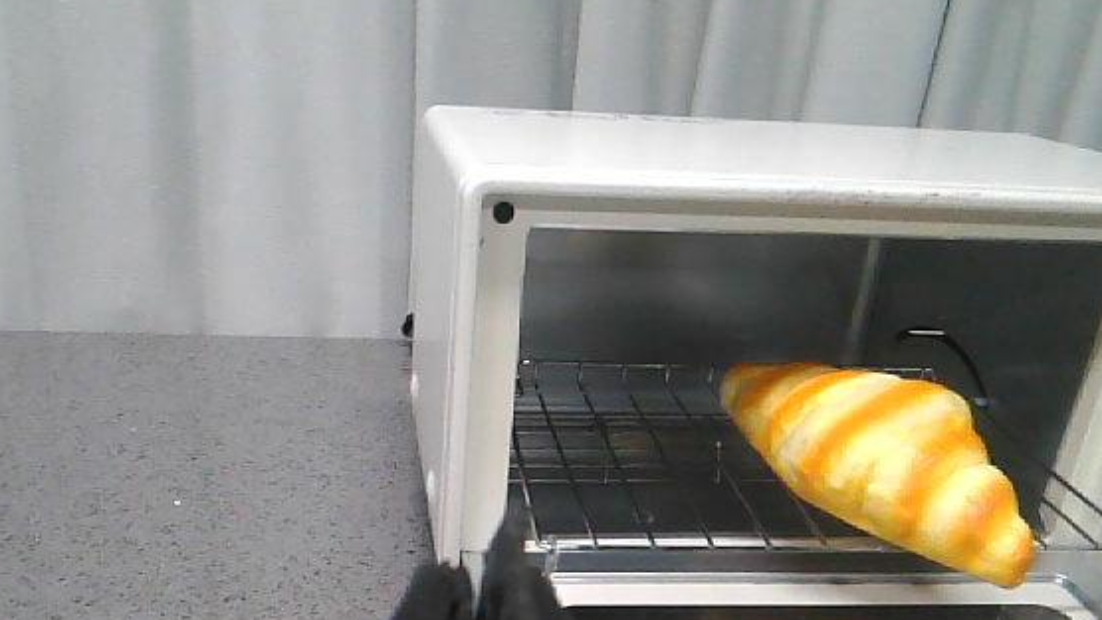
(1) If I exchange the positions of the bread at column 881, row 448 and the white toaster oven at column 609, row 258, which way does the white toaster oven at column 609, row 258 travel in this photo, right or left?
Solution: right
(2) If you covered the right half of this photo with your hand, would most of the bread at column 881, row 448 still be visible?
Solution: no
(3) To make the white toaster oven at column 609, row 258 as far from the camera as the bread at column 881, row 448, which way would the white toaster oven at column 609, row 258 need to move, away from the camera or toward the camera?
Solution: toward the camera
(4) If the photo were rotated 90 degrees clockwise, which would be further left: the white toaster oven at column 609, row 258 or the bread at column 881, row 448?
Solution: the bread
(5) Suppose the white toaster oven at column 609, row 258 were placed in the bread at column 881, row 448's spot. Would it appear larger in the camera image than it does now?
Solution: yes
